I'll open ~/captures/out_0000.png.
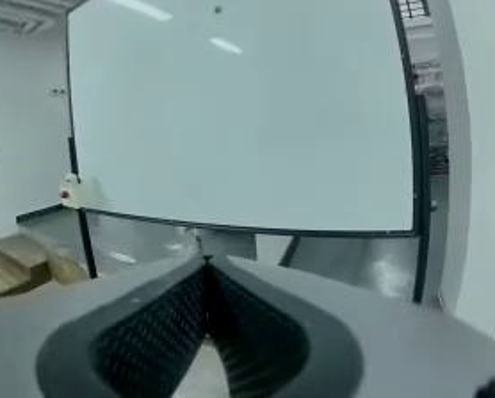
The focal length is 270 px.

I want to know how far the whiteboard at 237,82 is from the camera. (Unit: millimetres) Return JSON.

{"result_mm": 634}

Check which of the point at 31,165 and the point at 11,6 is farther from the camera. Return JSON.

{"result": "point at 31,165"}

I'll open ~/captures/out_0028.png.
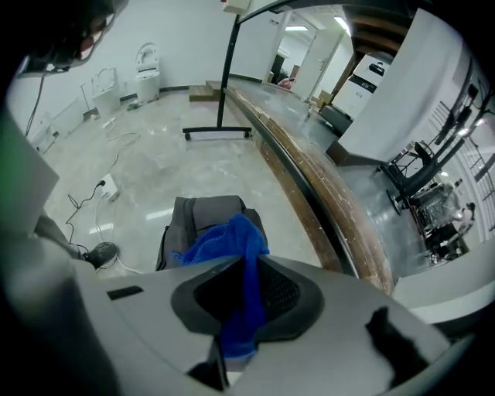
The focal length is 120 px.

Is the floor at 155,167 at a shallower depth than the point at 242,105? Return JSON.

{"result": false}

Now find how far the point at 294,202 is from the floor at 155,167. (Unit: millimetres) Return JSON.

{"result_mm": 911}

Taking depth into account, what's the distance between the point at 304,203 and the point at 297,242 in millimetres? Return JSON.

{"result_mm": 213}

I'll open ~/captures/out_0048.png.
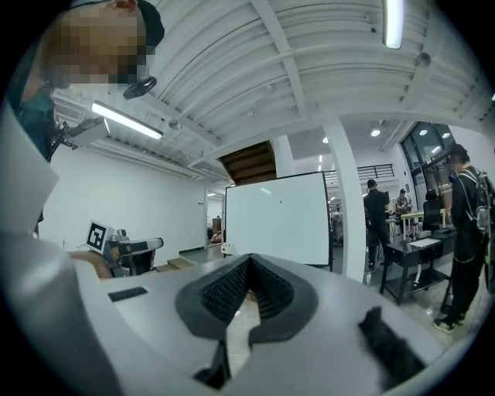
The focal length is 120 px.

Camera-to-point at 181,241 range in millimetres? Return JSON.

{"result_mm": 2782}

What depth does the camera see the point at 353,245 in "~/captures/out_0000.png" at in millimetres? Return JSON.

{"result_mm": 1674}

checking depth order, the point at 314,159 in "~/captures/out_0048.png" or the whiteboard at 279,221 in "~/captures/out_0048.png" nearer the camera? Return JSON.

{"result": "whiteboard at 279,221 in \"~/captures/out_0048.png\""}

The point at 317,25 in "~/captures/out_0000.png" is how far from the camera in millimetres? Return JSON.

{"result_mm": 528}

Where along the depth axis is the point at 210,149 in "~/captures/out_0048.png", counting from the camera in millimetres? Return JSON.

{"result_mm": 2337}

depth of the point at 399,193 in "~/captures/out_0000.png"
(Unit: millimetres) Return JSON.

{"result_mm": 583}

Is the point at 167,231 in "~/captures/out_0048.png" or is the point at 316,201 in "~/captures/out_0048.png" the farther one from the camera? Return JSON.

{"result": "point at 167,231 in \"~/captures/out_0048.png\""}

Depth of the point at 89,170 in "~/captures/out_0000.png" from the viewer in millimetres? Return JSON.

{"result_mm": 921}

